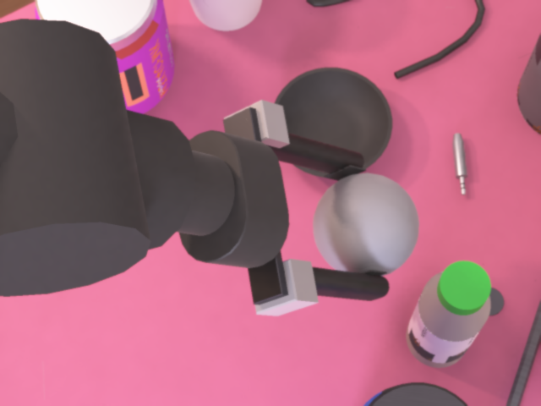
Q1. Distance of the plug near x=460, y=161 from the lens?
A1. 82.1 centimetres.

Q2. Compute the depth of the ball near x=366, y=224 in camera coordinates.
A2. Depth: 68.2 centimetres.

Q3. How much farther from the camera is the bowl near x=337, y=112 than pixel x=378, y=191?
A3. Looks like 15.0 centimetres.

Q4. In the actual world, the bowl near x=337, y=112 is how far from the ball near x=366, y=224?
A4. Roughly 17.8 centimetres.

Q5. Find the depth of the bottle near x=450, y=314.
A5. The camera is 67.9 centimetres from the bottle near x=450, y=314.

Q6. Range to pixel x=106, y=148?
A6. Roughly 48.6 centimetres.

Q7. Is the separation between pixel x=163, y=137 and the camera under 40 centimetres? Write 1 for yes and 0 for no.
A7. 0

